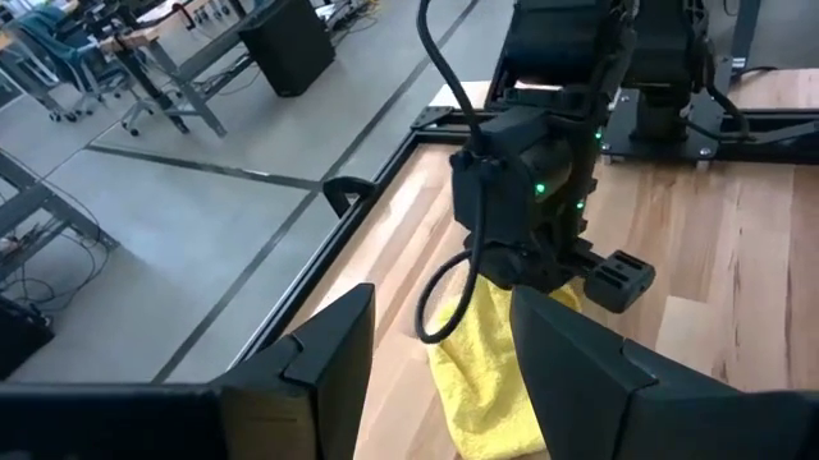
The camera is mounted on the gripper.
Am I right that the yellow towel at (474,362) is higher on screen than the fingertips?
No.
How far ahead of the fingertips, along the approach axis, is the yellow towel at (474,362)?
24.9 cm.
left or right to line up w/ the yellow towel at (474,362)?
Right.
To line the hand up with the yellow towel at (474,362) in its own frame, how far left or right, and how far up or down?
Right 5.0 cm, then down 20.7 cm.
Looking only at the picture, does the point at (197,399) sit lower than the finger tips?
Yes.
